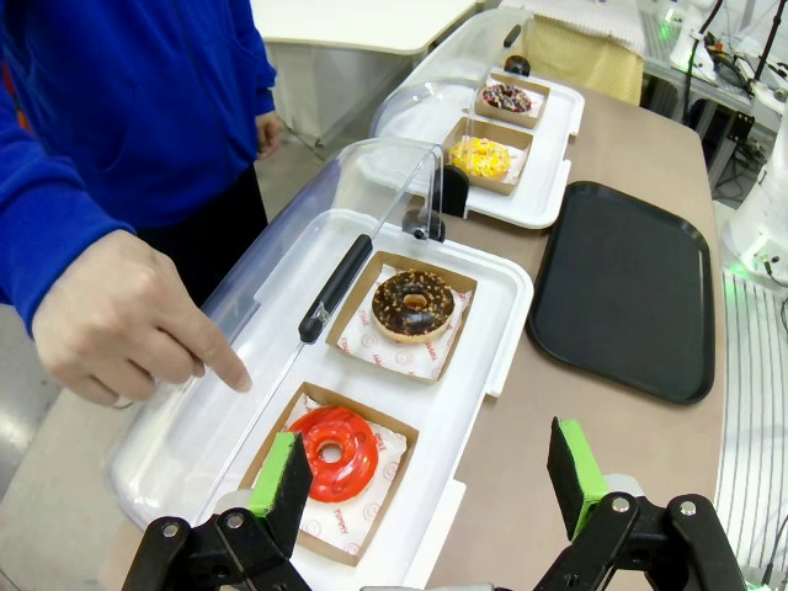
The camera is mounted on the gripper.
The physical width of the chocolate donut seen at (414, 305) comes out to 9 centimeters.
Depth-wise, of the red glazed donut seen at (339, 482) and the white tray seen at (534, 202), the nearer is the red glazed donut.
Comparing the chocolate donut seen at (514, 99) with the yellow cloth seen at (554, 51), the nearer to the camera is the chocolate donut.
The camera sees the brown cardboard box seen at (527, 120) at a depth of 74 centimeters.
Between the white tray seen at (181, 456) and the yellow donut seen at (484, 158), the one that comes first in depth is the white tray.
